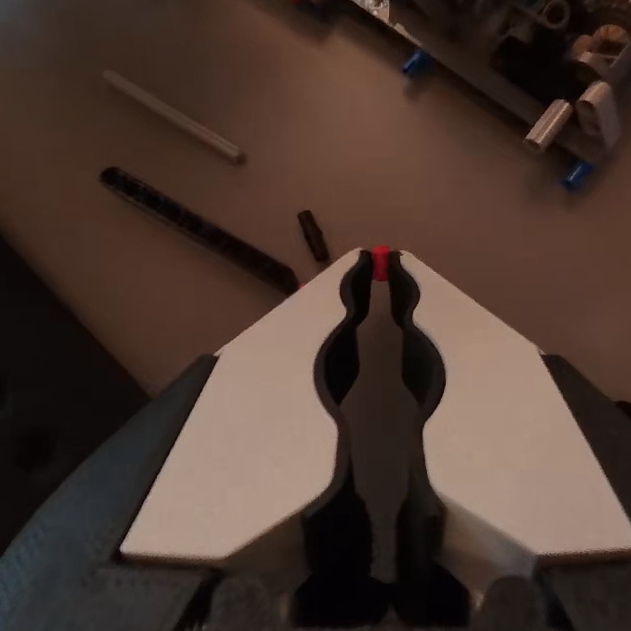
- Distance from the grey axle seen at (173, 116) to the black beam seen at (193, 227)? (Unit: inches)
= 1.6
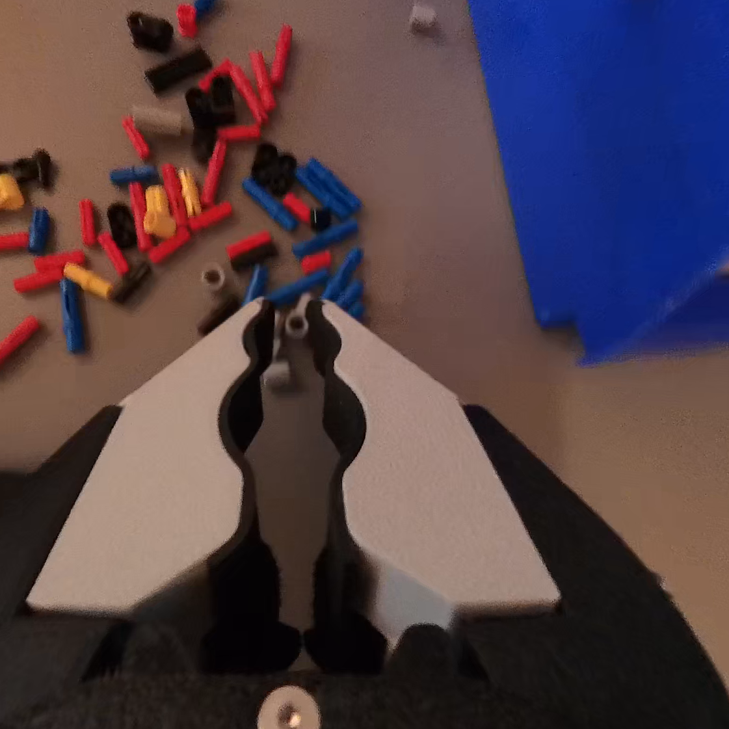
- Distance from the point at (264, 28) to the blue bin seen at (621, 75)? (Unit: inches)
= 5.2
